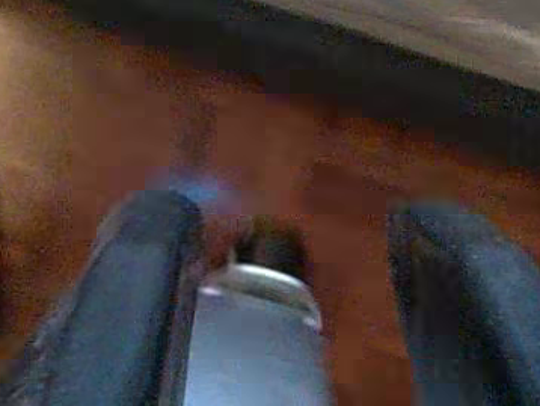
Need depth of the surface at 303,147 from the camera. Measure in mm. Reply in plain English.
The surface at 303,147 appears at a camera distance of 665 millimetres.
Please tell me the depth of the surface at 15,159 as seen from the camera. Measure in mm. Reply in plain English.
In this image, the depth of the surface at 15,159 is roughly 653 millimetres.
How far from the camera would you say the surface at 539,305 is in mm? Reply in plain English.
The depth of the surface at 539,305 is 66 millimetres.
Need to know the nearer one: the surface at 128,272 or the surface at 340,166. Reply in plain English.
Of the surface at 128,272 and the surface at 340,166, the lower depth value goes to the surface at 128,272.
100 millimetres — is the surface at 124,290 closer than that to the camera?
yes
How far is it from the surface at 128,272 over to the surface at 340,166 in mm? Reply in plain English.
The surface at 128,272 and the surface at 340,166 are 609 millimetres apart.
